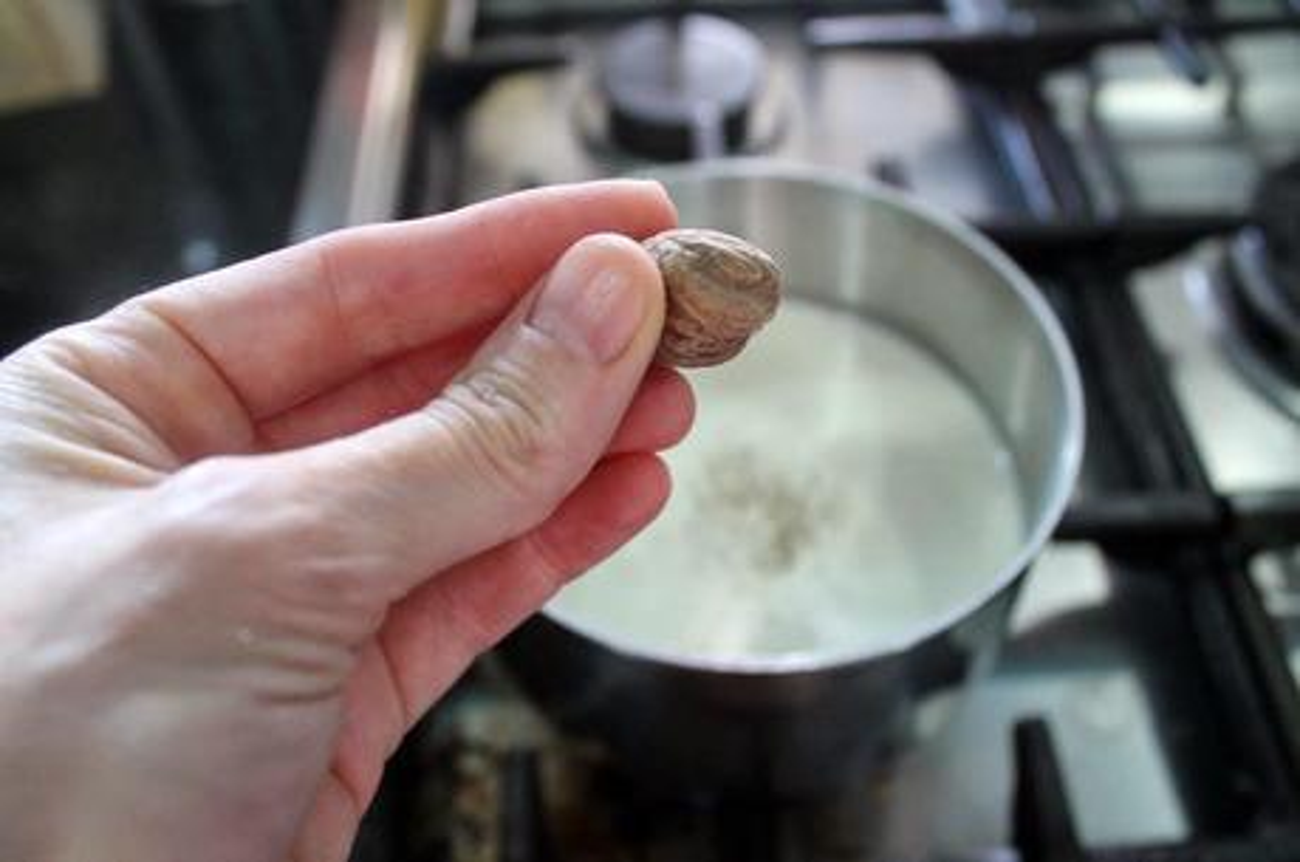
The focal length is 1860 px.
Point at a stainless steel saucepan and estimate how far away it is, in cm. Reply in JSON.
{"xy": [826, 501], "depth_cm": 57.7}
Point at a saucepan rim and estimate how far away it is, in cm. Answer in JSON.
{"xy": [1044, 515], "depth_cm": 49.0}
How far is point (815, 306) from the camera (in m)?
0.642
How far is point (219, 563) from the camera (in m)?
0.379
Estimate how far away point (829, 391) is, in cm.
62.4
